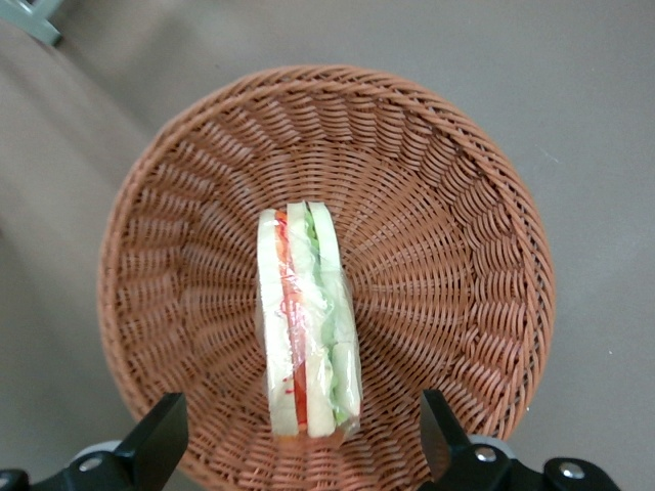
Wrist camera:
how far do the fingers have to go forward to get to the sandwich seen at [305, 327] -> About 46 mm.
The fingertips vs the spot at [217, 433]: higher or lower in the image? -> Higher.
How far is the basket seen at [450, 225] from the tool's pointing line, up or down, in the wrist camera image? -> Up 50 mm.
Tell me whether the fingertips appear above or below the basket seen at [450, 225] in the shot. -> Below.
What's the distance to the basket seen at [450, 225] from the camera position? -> About 283 mm.
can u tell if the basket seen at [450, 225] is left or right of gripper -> Right.
